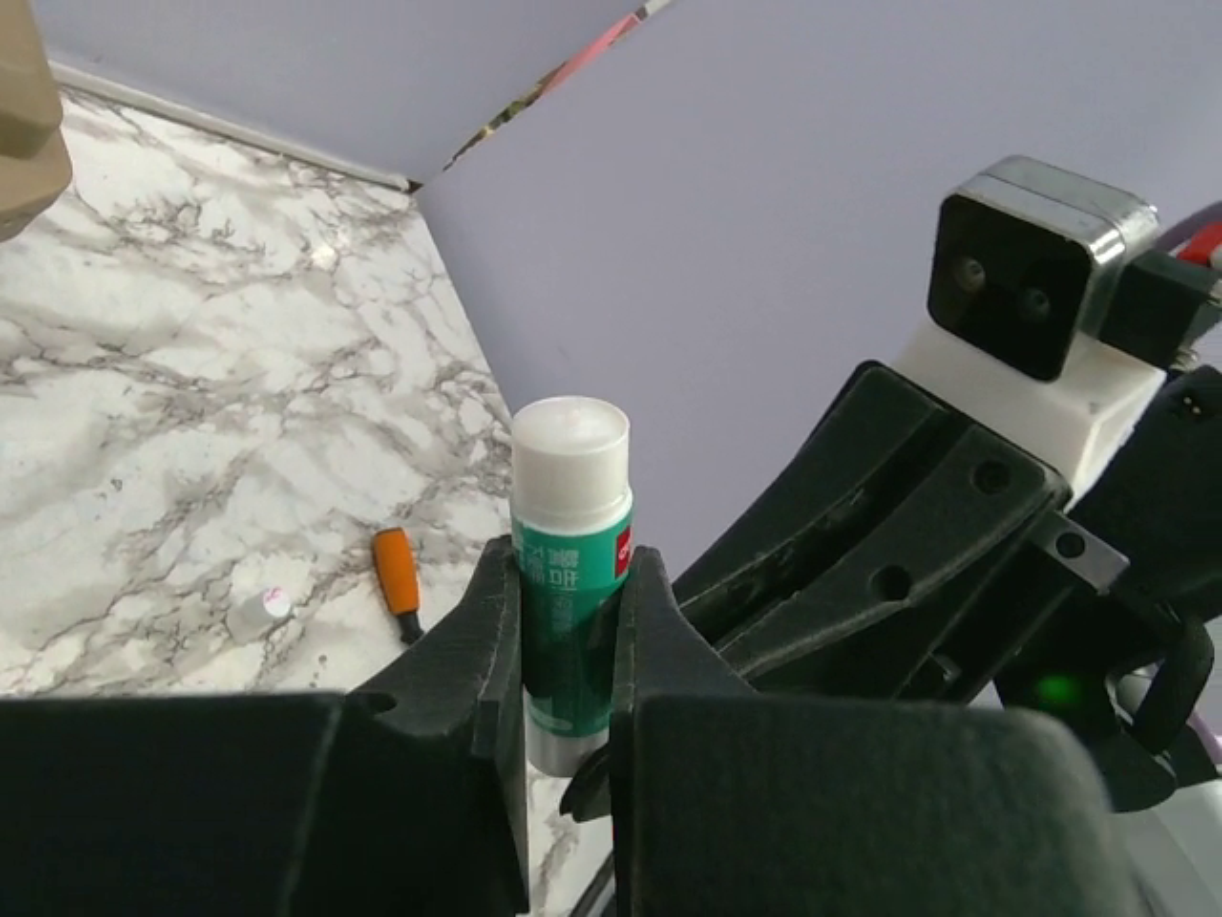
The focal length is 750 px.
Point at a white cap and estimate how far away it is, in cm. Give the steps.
Location: (569, 440)
Edges: (570, 396), (570, 530)
Apparent span = 530 − 396 = 134 px
Actual span ≈ 2.1 cm
Distance from the camera = focal length × actual span ÷ apparent span = 750 × 2.1 ÷ 134 = 11.8 cm
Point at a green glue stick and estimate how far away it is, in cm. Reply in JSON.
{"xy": [569, 497], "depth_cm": 11.1}
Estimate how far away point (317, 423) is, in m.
0.59
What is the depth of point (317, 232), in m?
0.68
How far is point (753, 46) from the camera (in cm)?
73.1
